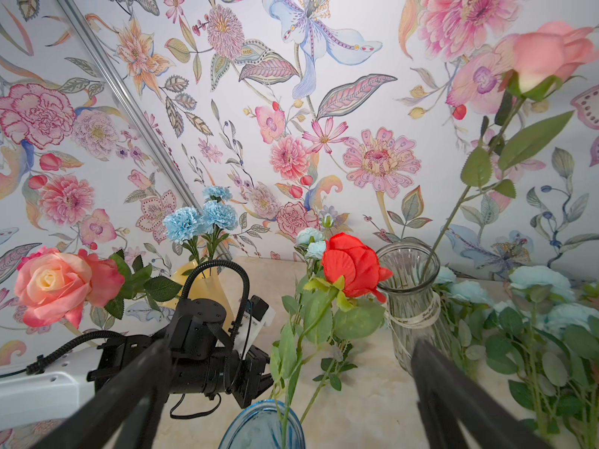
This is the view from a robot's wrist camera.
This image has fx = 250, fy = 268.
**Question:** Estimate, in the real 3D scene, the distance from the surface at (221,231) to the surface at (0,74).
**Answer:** roughly 0.690 m

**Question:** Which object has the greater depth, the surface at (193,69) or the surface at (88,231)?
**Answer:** the surface at (88,231)

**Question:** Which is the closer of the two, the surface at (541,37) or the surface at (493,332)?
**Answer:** the surface at (541,37)

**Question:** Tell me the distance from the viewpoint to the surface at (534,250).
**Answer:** roughly 0.481 m

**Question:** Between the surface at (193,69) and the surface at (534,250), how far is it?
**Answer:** roughly 0.811 m

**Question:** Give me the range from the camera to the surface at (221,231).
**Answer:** roughly 0.479 m

